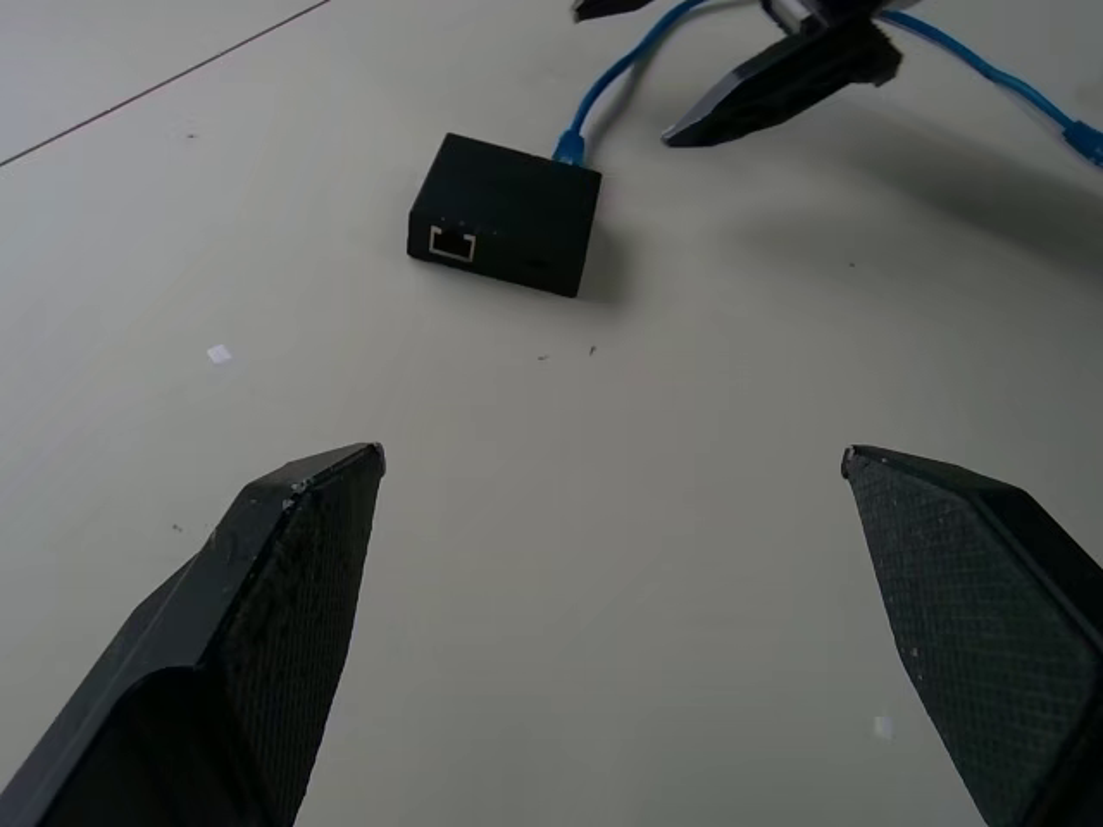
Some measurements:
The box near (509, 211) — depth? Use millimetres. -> 224 mm
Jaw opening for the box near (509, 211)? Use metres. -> 0.057 m
